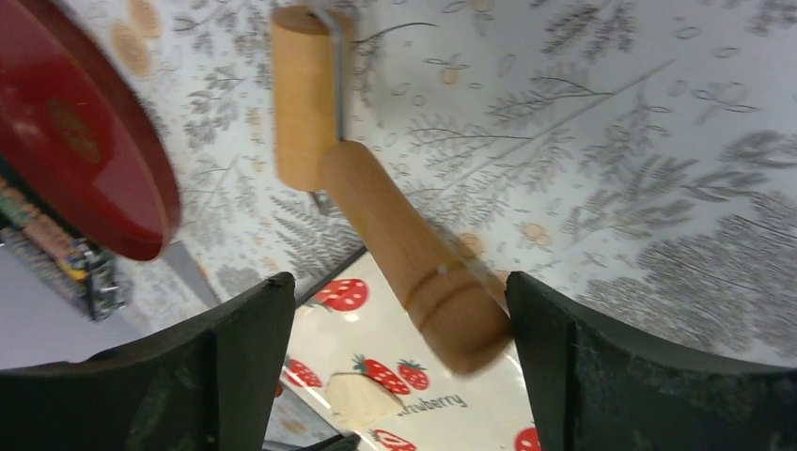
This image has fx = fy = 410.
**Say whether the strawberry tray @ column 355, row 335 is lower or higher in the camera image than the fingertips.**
Lower

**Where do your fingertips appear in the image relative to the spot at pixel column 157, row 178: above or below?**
Below

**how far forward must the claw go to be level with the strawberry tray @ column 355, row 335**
0.089 meters

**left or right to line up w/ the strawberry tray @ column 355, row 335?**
Left

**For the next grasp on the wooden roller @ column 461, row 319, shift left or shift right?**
Right

